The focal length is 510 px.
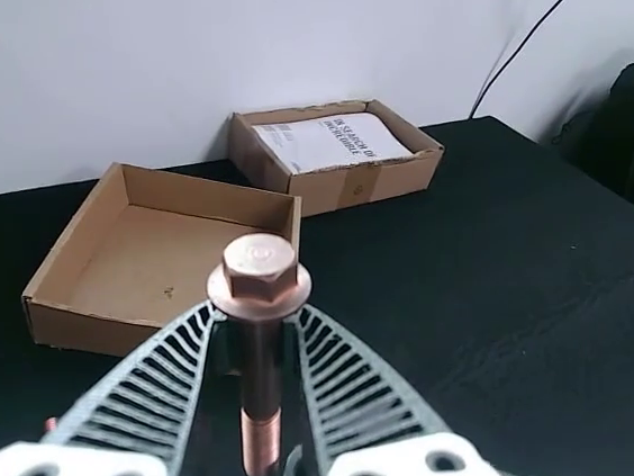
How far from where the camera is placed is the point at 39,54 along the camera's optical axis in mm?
367

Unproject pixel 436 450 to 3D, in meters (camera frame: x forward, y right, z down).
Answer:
(0.078, 0.018, 0.032)

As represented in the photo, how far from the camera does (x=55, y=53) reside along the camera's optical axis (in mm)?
372

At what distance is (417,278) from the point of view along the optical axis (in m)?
0.45

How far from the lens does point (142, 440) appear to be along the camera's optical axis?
8.3 cm

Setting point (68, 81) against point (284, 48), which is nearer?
point (68, 81)

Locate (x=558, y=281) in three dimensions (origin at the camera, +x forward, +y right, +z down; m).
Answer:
(0.501, 0.231, 0.042)

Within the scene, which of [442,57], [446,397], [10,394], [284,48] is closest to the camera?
[10,394]

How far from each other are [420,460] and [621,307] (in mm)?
497

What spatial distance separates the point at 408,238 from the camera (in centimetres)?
49.7

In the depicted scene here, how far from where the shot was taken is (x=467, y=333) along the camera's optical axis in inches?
16.26

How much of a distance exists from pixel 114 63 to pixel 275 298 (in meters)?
0.36

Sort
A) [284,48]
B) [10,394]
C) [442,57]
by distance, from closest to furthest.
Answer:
[10,394] < [284,48] < [442,57]

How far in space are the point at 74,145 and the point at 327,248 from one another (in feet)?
0.77

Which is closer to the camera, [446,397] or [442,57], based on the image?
[446,397]

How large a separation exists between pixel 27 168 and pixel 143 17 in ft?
0.51

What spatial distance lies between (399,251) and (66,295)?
0.926 ft

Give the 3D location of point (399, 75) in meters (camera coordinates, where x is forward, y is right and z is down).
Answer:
(0.609, 0.098, -0.193)

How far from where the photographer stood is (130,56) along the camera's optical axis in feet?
1.33

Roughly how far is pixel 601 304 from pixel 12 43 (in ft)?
1.77

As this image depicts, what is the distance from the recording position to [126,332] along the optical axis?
293 mm

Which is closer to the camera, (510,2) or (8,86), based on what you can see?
(8,86)

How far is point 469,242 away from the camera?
0.52 m
